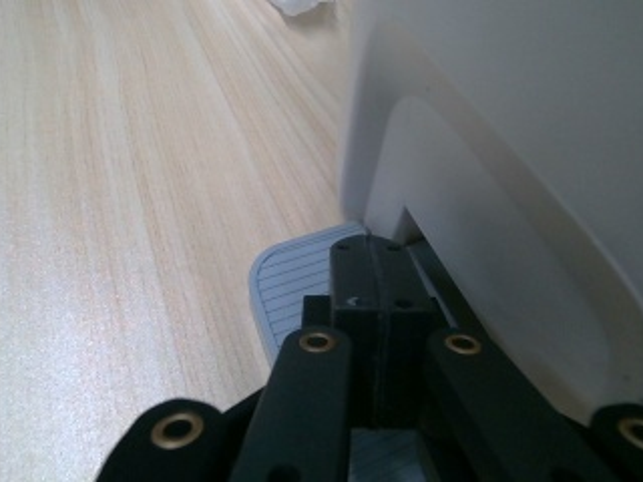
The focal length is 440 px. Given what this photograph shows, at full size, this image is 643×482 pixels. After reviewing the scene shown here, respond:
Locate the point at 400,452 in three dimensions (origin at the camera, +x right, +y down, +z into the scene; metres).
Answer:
(0.015, 0.040, 0.082)

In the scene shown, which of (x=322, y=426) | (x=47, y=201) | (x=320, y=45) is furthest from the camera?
(x=320, y=45)

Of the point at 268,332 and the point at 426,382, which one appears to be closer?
the point at 426,382

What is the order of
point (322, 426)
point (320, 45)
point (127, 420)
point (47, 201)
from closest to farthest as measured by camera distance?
point (322, 426) < point (127, 420) < point (47, 201) < point (320, 45)

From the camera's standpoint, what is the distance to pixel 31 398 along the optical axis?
101mm

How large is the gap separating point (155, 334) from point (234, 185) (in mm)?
54

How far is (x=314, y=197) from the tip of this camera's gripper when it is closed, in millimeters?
39

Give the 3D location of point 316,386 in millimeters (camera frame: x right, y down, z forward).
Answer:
(-1, 20, 59)

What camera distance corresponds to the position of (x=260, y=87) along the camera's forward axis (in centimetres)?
17.4

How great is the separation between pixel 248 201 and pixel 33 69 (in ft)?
0.350

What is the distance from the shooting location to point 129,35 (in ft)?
0.609

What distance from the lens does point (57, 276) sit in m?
0.120

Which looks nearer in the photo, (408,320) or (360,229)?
(408,320)

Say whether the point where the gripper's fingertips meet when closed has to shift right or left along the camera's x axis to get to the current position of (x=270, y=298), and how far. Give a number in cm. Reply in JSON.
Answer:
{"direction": "left", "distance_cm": 2.2}

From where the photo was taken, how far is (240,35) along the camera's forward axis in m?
0.193

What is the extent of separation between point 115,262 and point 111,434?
0.154 ft

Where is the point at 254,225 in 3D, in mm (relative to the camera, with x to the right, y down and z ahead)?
(-21, -5, 135)

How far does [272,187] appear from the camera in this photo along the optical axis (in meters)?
0.145

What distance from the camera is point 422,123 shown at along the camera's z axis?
85mm

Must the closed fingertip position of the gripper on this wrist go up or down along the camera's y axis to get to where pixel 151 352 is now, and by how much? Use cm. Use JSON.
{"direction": "down", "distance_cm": 2.2}

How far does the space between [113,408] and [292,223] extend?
0.069 metres

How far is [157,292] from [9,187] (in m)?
0.062

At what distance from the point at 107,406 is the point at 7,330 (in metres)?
0.035

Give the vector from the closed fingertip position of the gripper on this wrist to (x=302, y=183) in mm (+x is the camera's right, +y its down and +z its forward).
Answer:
(-15, -26, 35)

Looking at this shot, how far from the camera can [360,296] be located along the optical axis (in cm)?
7.7

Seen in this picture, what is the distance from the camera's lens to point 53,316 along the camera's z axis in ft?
0.372

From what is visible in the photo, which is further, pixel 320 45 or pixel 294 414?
pixel 320 45
